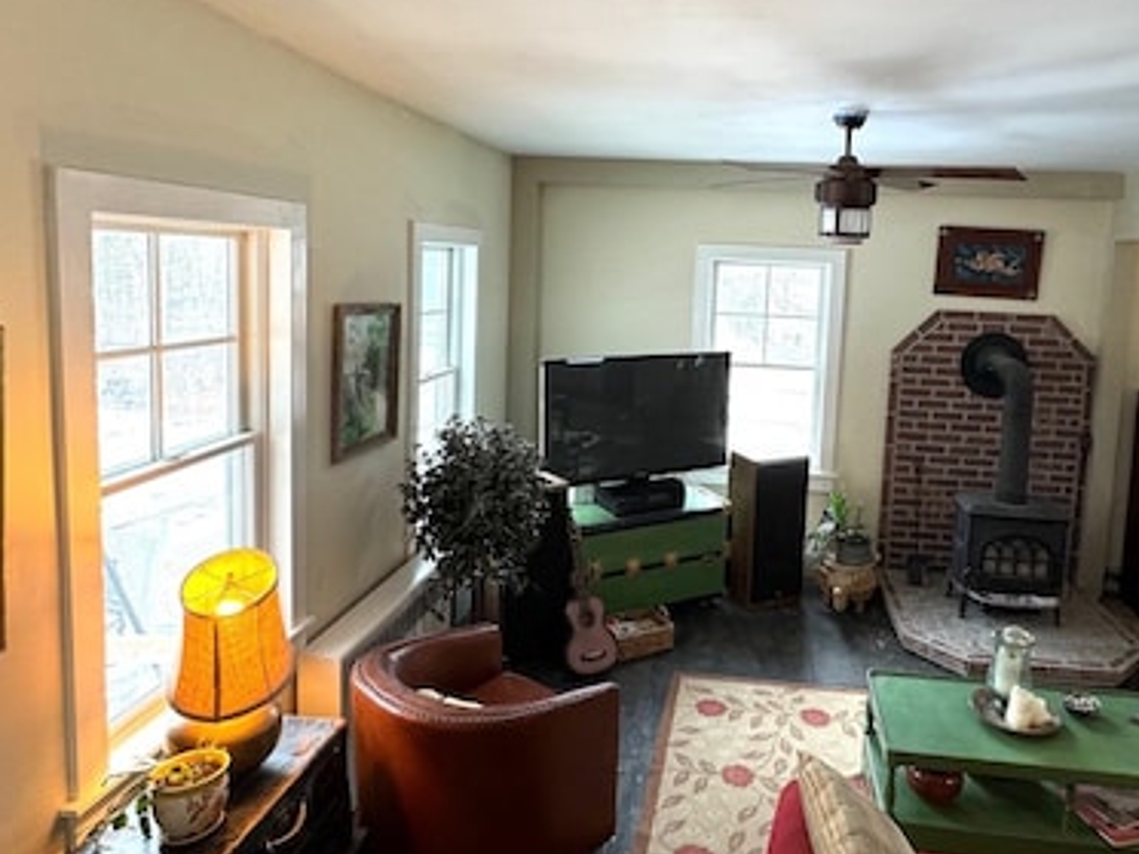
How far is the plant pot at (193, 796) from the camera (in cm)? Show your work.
Endpoints: (188, 749), (188, 846)
Real size: about 20.2 cm
Size in the image = 846 - 749 = 97 px
Focal length: about 840 px
Depth = focal length * real size / size in the image = 840 * 20.2 / 97 = 174.9 cm
